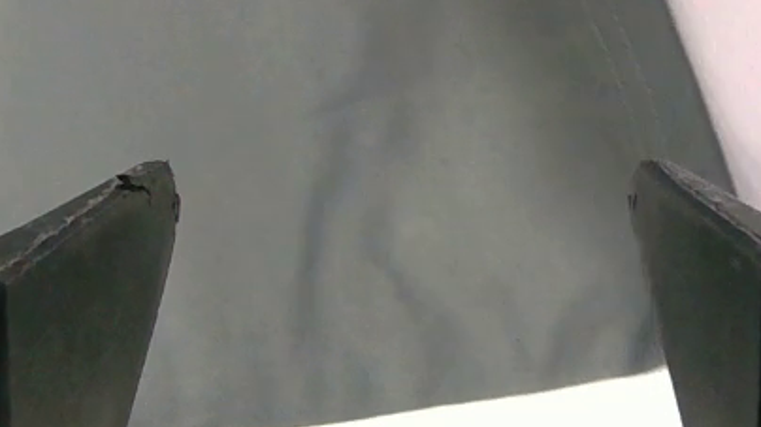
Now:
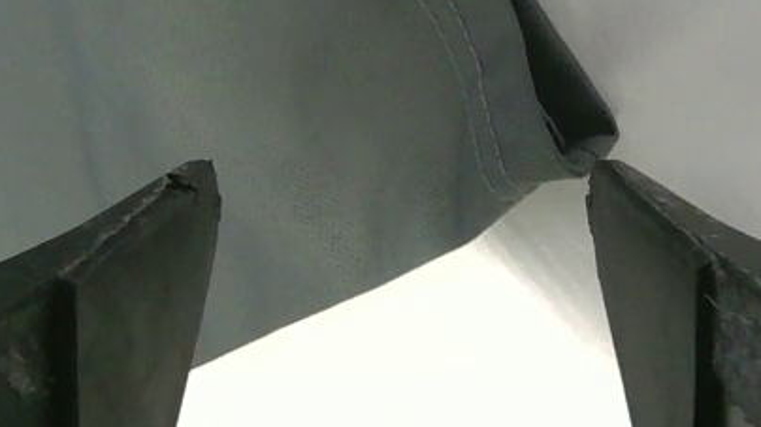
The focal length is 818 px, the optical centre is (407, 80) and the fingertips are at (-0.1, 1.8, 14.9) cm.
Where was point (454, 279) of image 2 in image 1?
[637, 395]
